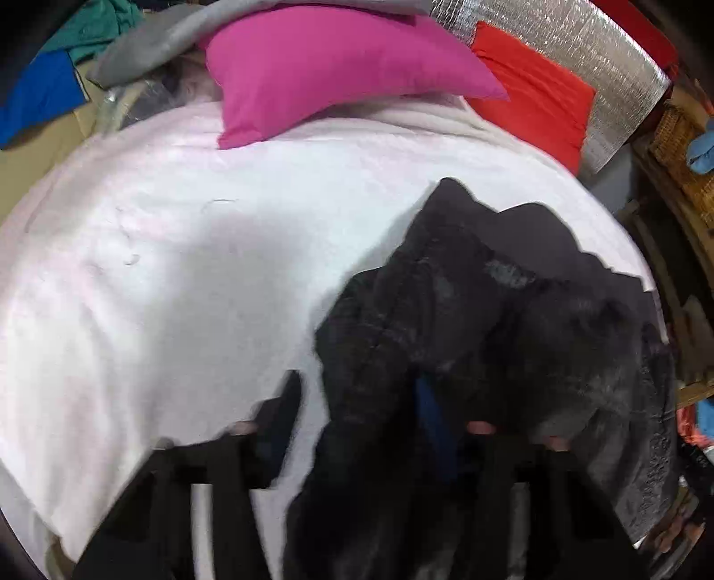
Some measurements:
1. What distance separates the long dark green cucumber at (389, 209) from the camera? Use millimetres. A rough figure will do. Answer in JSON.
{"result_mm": null}
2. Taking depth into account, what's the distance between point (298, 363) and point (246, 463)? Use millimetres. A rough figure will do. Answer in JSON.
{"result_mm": 83}
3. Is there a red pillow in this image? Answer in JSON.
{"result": true}
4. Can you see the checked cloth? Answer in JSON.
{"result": false}
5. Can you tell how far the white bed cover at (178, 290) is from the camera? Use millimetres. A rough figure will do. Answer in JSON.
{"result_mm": 149}
